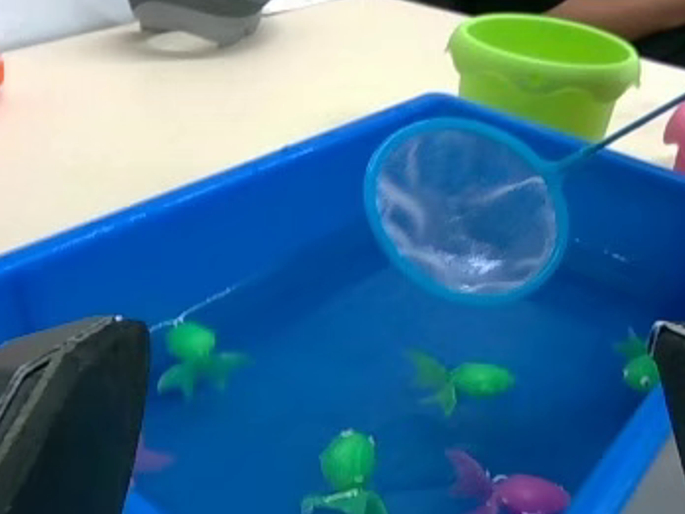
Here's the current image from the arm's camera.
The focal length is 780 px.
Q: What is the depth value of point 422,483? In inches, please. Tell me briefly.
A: From the viewpoint of this photo, point 422,483 is 10.5 inches away.
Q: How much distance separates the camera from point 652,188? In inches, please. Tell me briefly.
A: Along the camera's viewing axis, point 652,188 is 13.7 inches out.
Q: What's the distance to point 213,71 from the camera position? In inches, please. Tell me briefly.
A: The distance from the camera to point 213,71 is 27.8 inches.
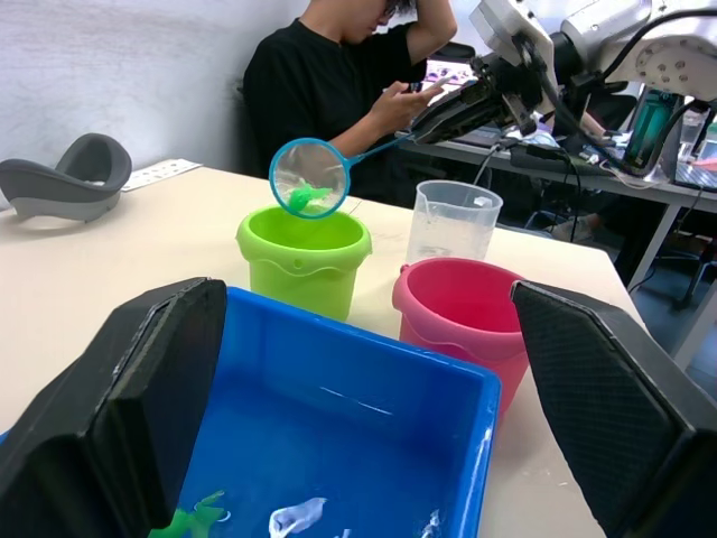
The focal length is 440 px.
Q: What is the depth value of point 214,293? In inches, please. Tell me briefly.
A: From the viewpoint of this photo, point 214,293 is 3.6 inches away.
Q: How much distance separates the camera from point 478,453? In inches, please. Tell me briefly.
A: Along the camera's viewing axis, point 478,453 is 8.3 inches out.
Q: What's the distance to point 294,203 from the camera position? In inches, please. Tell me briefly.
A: The distance from the camera to point 294,203 is 16.4 inches.
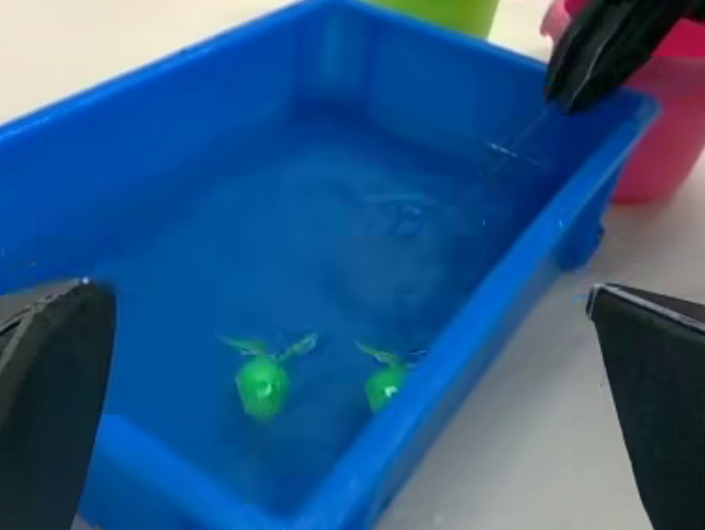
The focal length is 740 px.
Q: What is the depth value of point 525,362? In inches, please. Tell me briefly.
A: From the viewpoint of this photo, point 525,362 is 12.0 inches away.
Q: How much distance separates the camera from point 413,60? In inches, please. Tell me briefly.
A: Along the camera's viewing axis, point 413,60 is 15.5 inches out.
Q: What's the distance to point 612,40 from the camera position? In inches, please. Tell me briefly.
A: The distance from the camera to point 612,40 is 12.3 inches.
